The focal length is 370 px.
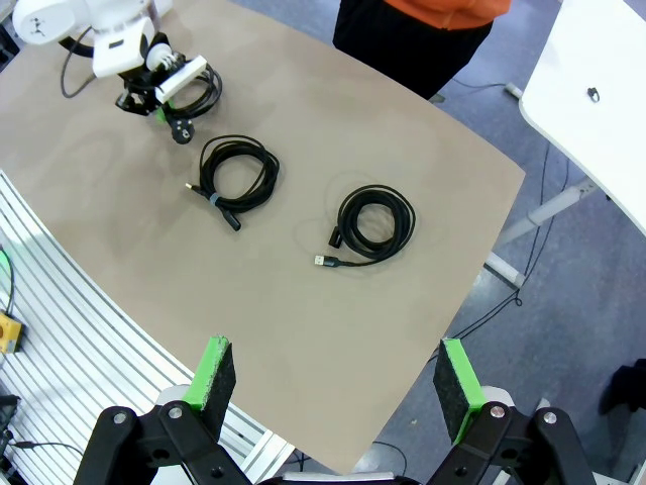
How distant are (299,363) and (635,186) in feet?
2.737

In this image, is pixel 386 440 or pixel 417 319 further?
pixel 386 440

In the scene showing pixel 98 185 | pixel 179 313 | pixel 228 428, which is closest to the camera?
pixel 179 313

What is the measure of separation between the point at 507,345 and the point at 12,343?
1.699 metres

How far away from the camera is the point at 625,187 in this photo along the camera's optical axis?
24.41 inches

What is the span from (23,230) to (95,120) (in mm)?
343

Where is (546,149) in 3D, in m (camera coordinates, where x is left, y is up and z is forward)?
(-1.179, 0.538, 1.637)

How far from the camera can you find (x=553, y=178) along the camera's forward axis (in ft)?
5.238

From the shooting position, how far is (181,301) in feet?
1.672

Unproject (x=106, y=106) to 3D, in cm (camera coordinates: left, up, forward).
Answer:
(42.0, 27.9, 58.5)

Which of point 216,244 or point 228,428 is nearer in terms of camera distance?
point 216,244

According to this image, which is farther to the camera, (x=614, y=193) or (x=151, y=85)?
(x=614, y=193)

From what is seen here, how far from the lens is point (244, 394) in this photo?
0.484 m

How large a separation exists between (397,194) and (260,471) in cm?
54.0

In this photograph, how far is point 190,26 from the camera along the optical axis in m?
0.642

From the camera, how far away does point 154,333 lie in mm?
496

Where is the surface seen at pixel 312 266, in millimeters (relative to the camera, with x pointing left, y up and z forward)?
(16, -22, 534)

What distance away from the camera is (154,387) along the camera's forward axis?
1.979ft

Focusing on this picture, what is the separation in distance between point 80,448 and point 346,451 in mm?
560

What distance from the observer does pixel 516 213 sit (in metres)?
1.542

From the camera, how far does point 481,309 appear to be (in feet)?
4.727

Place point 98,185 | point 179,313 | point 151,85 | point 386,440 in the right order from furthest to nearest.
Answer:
point 386,440 → point 98,185 → point 179,313 → point 151,85

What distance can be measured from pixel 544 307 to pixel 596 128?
3.382ft
